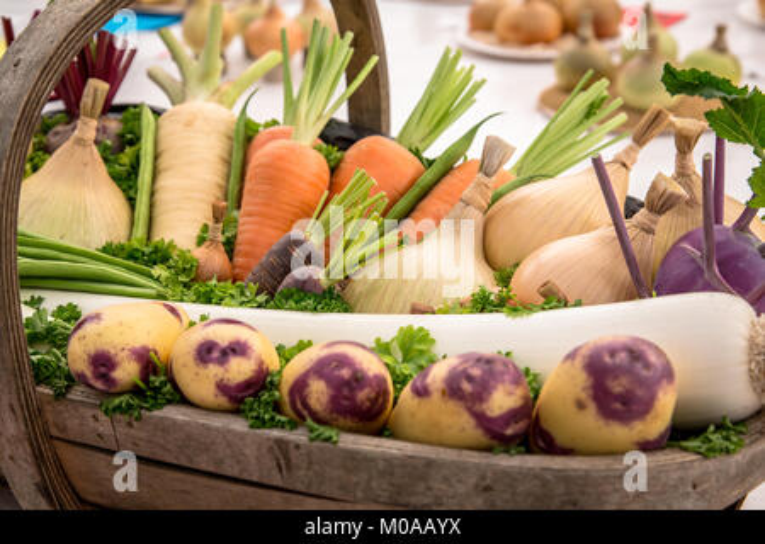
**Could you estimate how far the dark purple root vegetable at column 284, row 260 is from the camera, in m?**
0.845

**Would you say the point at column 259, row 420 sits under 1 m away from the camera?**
yes

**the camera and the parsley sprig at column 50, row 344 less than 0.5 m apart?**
no

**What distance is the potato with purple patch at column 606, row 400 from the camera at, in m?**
0.659

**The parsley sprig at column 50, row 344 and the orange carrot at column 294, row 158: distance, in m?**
0.242

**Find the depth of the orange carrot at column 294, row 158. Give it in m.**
0.944

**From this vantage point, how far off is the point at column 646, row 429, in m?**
0.660

